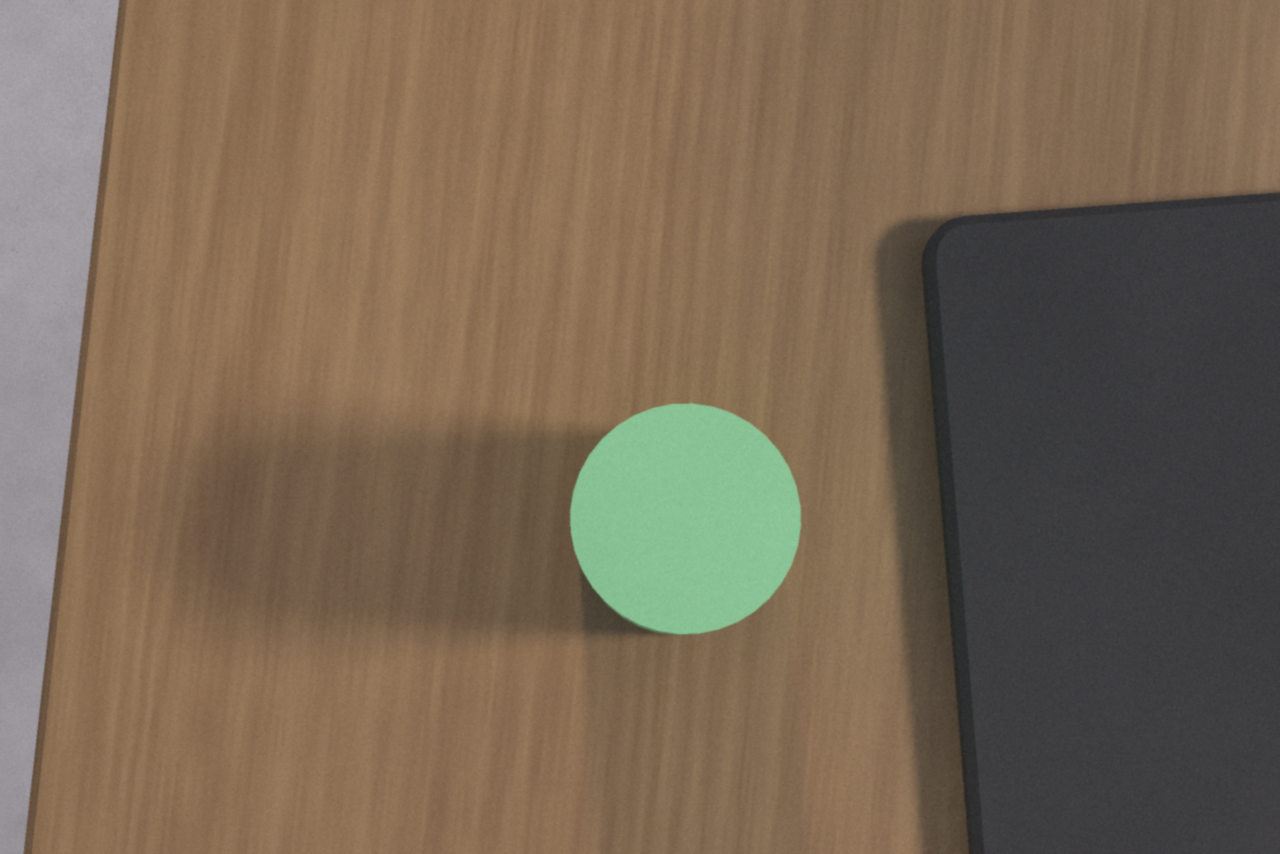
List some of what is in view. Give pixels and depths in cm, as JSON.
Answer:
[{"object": "cylinder", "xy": [685, 519], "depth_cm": 55.5}]

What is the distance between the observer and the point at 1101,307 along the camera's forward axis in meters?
0.621

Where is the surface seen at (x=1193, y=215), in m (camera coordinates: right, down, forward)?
(0.108, -0.041, 0.622)

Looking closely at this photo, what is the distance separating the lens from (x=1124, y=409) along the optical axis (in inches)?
24.39

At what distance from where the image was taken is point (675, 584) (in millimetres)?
554

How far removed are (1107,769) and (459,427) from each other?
14.3cm

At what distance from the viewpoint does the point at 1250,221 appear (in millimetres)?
622

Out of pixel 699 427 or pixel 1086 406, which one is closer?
pixel 699 427

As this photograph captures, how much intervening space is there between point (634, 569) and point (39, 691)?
80.9 cm

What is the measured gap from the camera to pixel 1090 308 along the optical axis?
2.037 feet

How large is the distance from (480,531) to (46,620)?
2.386 ft

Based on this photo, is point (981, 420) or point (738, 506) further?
point (981, 420)

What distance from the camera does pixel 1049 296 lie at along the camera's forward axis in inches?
24.45

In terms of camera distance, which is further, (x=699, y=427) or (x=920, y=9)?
(x=920, y=9)

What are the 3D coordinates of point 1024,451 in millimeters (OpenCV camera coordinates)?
(75, 5, 619)

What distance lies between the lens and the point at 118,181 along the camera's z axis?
63.4 centimetres

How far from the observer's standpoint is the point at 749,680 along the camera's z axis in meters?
0.628

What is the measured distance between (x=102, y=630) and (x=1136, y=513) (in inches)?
8.04
